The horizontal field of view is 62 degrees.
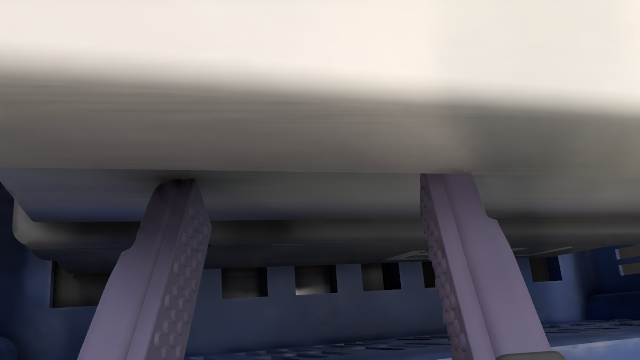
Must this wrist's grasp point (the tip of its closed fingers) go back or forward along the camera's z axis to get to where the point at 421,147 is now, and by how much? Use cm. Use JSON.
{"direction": "back", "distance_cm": 3.6}

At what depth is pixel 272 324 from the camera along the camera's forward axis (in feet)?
0.970

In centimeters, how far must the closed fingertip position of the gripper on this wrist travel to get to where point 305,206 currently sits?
3.8

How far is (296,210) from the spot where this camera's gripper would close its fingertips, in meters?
0.043

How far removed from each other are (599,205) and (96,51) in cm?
20.3

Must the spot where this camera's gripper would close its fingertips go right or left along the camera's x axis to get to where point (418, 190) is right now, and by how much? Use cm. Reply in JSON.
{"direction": "right", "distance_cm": 3.2}

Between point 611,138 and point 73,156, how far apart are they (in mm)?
95

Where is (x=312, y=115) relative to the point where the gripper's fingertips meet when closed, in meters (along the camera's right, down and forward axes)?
(0.001, -0.012, -0.055)

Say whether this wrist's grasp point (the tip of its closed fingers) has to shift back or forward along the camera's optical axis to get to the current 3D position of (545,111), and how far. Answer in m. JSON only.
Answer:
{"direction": "back", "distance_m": 0.048}

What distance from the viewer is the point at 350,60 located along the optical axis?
7.1 cm

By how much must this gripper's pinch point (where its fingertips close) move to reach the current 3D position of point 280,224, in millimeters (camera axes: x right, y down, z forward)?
(-12, 13, 57)

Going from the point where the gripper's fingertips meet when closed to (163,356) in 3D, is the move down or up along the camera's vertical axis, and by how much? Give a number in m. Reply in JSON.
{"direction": "down", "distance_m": 0.029}

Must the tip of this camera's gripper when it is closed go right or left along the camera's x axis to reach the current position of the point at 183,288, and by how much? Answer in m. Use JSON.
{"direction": "left", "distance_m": 0.026}

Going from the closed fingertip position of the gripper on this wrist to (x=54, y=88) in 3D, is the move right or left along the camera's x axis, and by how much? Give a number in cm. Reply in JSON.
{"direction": "left", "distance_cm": 2.8}

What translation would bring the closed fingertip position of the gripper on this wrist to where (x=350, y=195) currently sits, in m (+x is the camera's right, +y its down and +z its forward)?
(0.011, 0.002, 0.028)

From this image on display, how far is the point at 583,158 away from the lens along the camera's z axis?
11.2 centimetres

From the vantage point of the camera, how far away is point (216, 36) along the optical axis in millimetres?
66

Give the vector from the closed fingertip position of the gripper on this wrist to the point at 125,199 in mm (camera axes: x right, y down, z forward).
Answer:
(-50, 2, 11)

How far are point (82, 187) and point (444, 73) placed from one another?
0.304ft

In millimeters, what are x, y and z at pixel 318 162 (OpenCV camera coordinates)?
(0, -3, 98)
